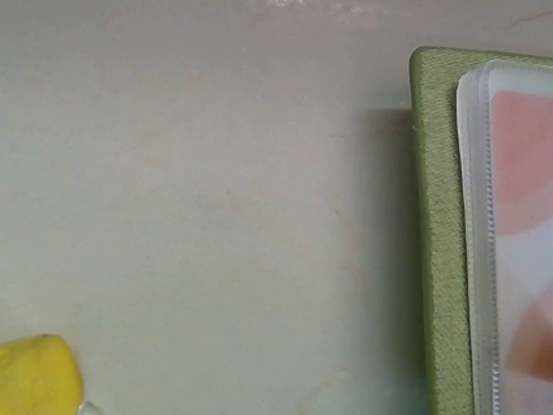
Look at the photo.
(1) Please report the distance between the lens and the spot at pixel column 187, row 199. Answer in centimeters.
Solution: ~10.5 centimeters
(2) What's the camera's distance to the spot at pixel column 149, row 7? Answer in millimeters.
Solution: ~107 millimeters
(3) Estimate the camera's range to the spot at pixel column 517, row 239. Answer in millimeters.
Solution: ~96 millimeters
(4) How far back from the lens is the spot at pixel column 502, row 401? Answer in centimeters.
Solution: ~9.5 centimeters
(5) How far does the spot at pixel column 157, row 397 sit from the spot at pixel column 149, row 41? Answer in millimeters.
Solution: ~71 millimeters
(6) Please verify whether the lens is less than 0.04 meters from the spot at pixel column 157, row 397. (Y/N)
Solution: N
